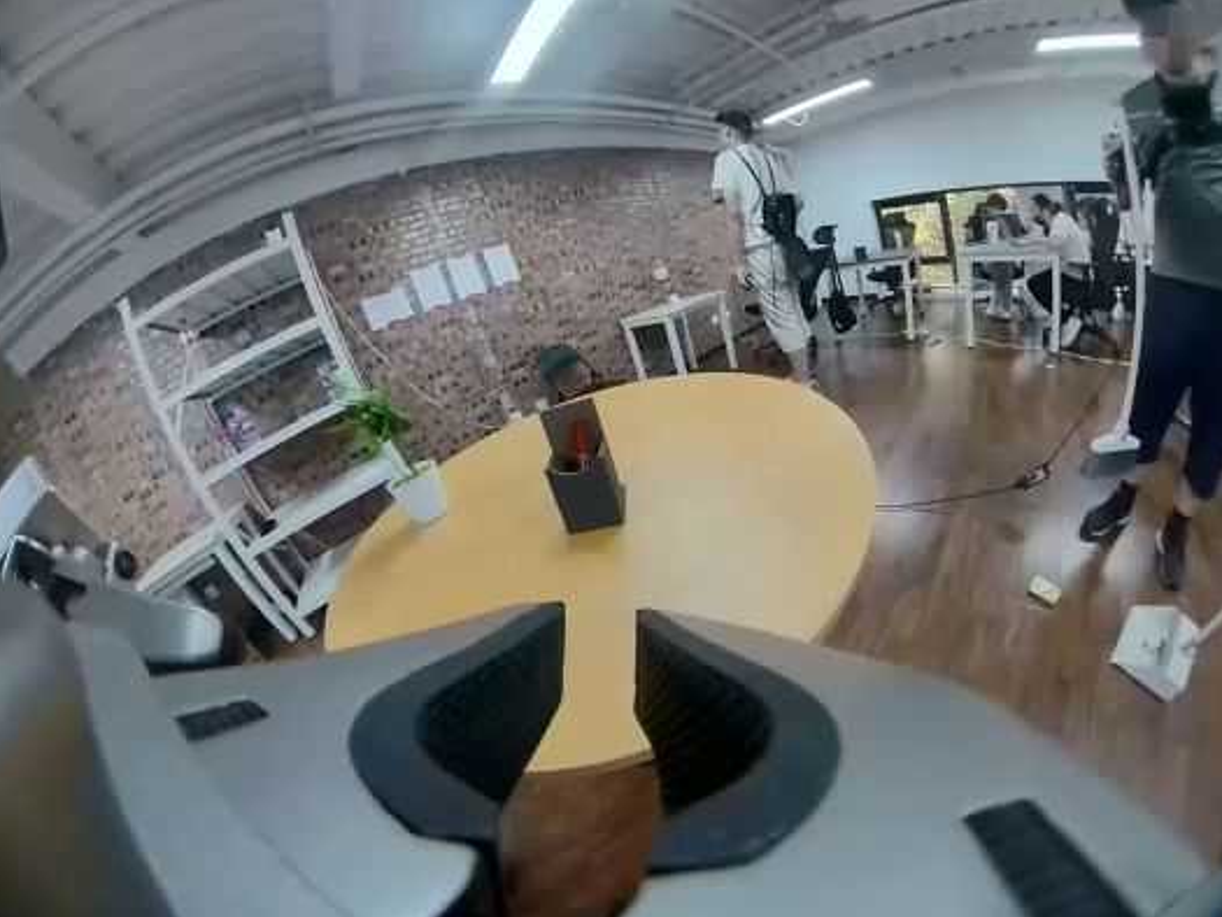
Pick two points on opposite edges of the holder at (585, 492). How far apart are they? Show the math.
Actual size ~ 8.6 cm
Edges: (548, 479), (610, 458)
Apparent size = sqrt((610 - 548)**2 + (479 - 458)**2) = 65 px
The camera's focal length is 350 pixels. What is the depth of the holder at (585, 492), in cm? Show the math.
Distance = focal length * actual size / apparent size = 350 * 8.6 / 65 = 46.3 cm
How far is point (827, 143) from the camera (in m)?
2.884
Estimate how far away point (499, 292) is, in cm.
239.3
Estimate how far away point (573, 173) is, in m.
2.554
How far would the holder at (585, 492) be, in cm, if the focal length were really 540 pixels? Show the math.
Distance = focal length * actual size / apparent size = 540 * 8.6 / 65 = 71.4 cm
